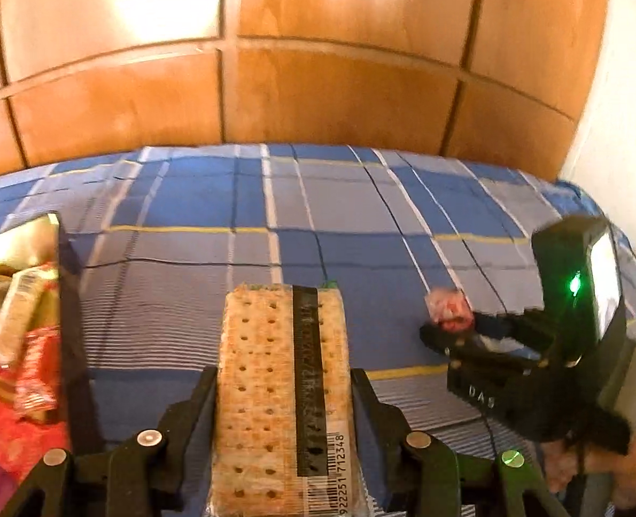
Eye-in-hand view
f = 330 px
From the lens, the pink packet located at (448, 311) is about 235 mm away.
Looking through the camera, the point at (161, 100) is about 413 mm away.
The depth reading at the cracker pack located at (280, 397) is 99 mm.
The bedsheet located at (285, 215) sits 334 mm from the camera.
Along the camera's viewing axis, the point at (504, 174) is 555 mm out.
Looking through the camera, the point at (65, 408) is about 106 mm away.
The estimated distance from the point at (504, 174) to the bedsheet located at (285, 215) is 474 mm.
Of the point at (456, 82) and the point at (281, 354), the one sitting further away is the point at (456, 82).
